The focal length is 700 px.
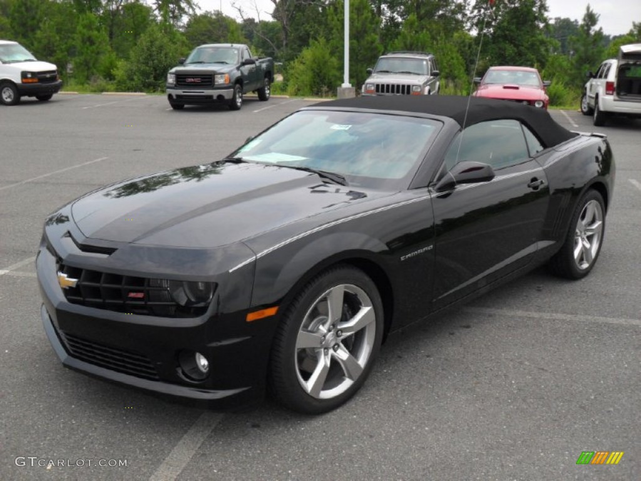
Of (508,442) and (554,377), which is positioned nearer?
(508,442)

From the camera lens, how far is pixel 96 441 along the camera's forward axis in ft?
10.5

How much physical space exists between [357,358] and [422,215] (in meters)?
0.87

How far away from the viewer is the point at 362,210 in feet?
11.9

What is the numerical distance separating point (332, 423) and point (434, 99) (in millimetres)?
2561

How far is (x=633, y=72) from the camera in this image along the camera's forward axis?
16375 mm

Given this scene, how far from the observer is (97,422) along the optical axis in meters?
3.35

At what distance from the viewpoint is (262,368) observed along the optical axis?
3129 millimetres

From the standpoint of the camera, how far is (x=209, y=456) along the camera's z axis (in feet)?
10.1

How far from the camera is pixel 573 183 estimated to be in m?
5.14

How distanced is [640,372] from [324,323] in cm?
188

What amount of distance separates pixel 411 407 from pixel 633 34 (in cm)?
7644

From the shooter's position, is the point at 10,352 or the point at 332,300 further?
the point at 10,352

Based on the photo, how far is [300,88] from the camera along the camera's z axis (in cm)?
2811

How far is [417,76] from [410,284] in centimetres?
1684

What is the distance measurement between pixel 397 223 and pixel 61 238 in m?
1.72

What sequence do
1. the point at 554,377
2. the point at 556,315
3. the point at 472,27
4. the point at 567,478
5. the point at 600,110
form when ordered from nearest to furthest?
the point at 567,478 → the point at 554,377 → the point at 556,315 → the point at 600,110 → the point at 472,27

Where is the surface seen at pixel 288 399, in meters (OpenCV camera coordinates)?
(-0.15, 0.75, 3.27)

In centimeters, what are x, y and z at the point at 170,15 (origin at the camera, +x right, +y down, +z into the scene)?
(-1456, -2186, 6788)

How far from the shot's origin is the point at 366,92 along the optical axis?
19328 millimetres

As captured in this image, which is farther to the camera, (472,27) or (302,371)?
(472,27)

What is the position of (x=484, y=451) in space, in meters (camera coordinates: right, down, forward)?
(0.74, 0.95, 3.13)

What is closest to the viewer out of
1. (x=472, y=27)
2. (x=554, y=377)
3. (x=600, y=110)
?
(x=554, y=377)
